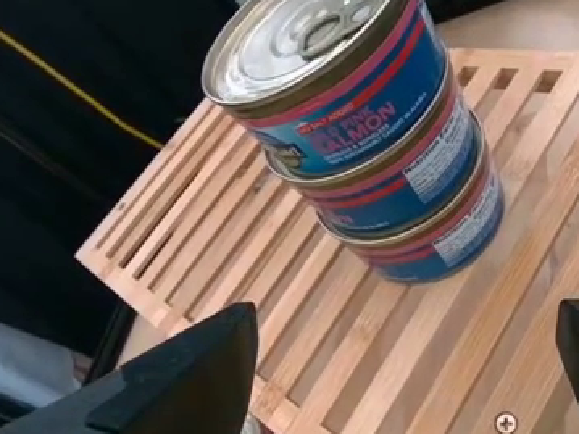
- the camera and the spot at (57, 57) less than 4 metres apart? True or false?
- true
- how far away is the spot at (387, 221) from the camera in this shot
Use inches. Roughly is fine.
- 8 inches
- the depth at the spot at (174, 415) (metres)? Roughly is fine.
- 0.07 metres
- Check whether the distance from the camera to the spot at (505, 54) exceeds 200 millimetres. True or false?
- true
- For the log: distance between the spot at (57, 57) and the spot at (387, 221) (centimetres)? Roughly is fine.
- 174 centimetres
